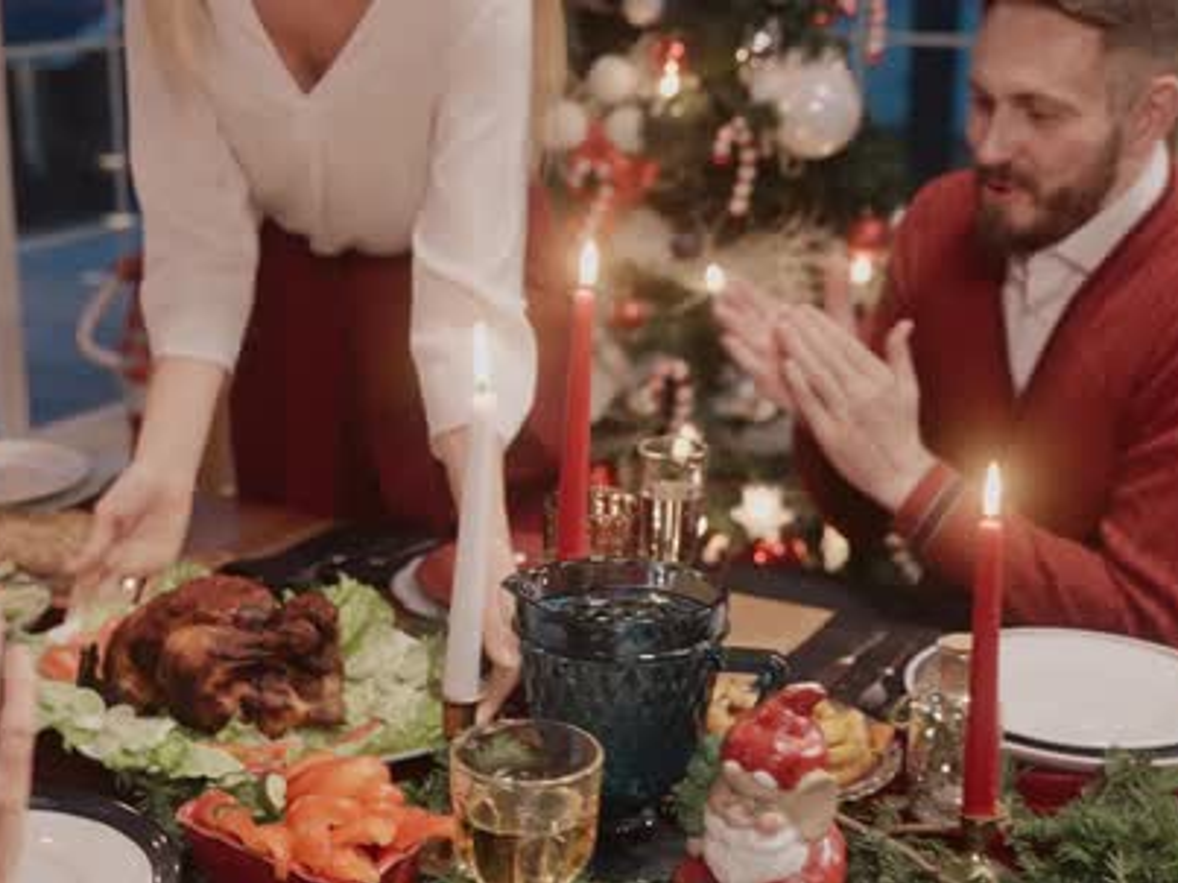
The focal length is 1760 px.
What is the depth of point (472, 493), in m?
1.182
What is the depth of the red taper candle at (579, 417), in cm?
126.7
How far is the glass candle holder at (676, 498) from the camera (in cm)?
141.9
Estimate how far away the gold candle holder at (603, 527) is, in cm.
142.8
